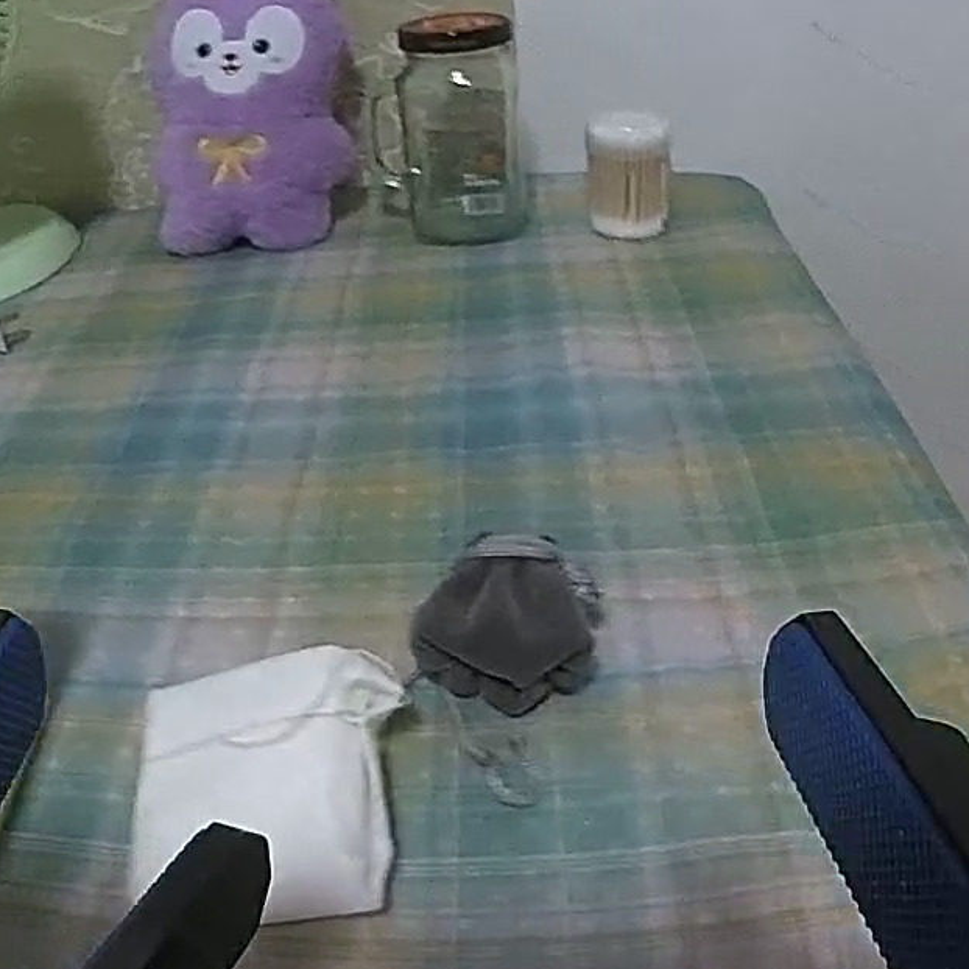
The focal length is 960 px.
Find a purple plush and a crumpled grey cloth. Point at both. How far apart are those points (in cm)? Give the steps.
Purple plush: pixel (246, 95), depth ≈ 60.3 cm
Crumpled grey cloth: pixel (505, 627), depth ≈ 28.6 cm
Difference across the image ≈ 28.5 cm
Depth difference = 60.3 - 28.6 = 31.7 cm
Distance = sqrt(difference across the image^2 + depth difference^2) = sqrt(28.5^2 + 31.7^2) = 42.6 cm
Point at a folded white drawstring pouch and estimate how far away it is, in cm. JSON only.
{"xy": [270, 781], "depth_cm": 24.5}
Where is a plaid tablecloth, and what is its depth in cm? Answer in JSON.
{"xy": [410, 377], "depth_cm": 48.2}
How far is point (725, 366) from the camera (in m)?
0.459
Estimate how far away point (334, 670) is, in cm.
27.2
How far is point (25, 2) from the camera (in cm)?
67.0
